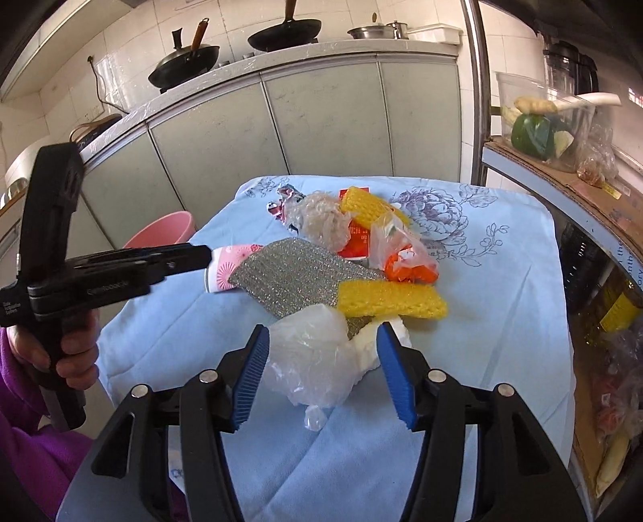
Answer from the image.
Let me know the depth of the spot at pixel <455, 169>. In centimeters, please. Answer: 97.5 centimeters.
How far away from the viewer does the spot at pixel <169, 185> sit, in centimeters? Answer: 70.3 centimeters.
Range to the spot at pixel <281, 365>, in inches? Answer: 5.3 inches.
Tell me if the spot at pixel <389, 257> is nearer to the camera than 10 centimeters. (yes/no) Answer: No.
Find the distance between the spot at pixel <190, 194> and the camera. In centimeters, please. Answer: 75.2 centimeters.
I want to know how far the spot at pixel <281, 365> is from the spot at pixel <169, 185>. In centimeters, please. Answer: 83.0 centimeters.
